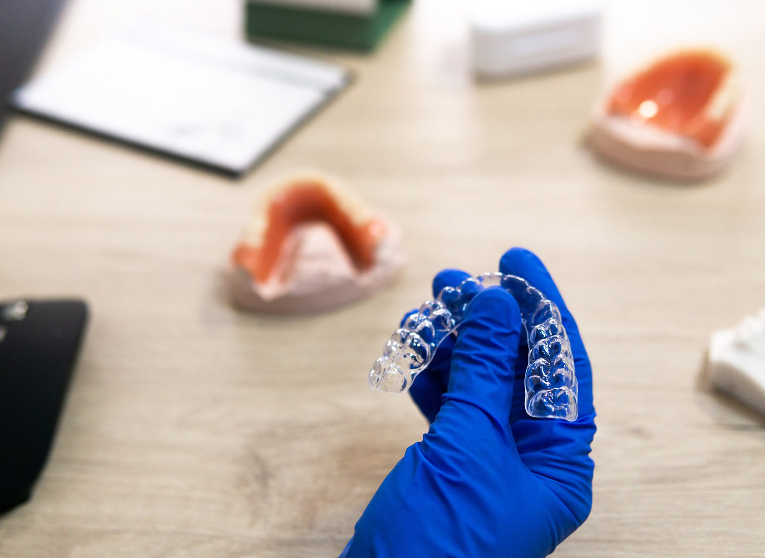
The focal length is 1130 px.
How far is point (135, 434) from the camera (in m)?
0.380
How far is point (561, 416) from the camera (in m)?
0.310
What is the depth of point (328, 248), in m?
0.433
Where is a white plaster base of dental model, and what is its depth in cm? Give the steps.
Location: (317, 272)
Endpoints: (231, 294), (402, 253)
Size in the image = sqrt((402 - 231)^2 + (294 - 253)^2) = 176 px
Physical size ≈ 6.7 cm
Distance = focal length * physical size / size in the image = 1130 * 6.7 / 176 = 43.0 cm
